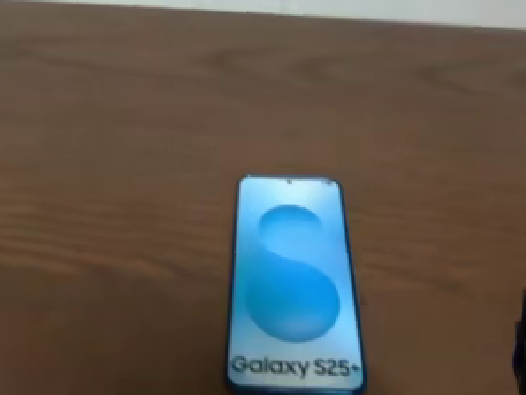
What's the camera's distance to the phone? 315 mm.
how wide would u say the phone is The phone: about 75 mm.
